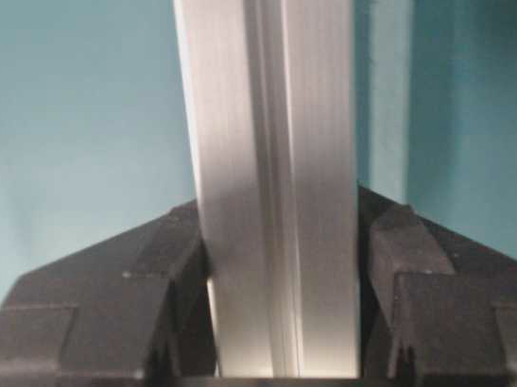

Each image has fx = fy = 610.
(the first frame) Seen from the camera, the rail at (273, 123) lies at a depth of 11.1 centimeters.
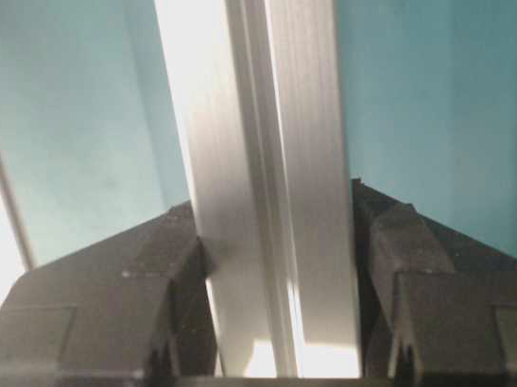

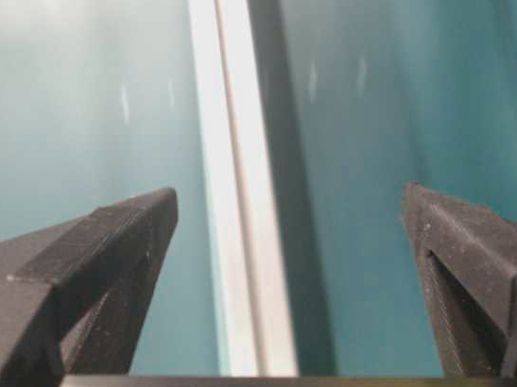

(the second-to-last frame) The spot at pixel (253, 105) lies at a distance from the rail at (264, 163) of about 1.1 centimeters.
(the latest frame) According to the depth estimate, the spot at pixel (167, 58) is 39.8 centimeters from the camera.
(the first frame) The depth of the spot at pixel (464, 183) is 23.3 centimeters.
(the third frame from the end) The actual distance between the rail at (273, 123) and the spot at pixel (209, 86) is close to 1.4 centimeters.
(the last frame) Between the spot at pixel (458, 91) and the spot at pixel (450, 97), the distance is 0.6 centimeters.
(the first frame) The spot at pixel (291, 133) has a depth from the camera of 10.9 centimeters.
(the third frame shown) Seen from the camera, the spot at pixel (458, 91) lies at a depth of 37.3 centimeters.
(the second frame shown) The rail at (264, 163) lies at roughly 11.3 centimeters from the camera.
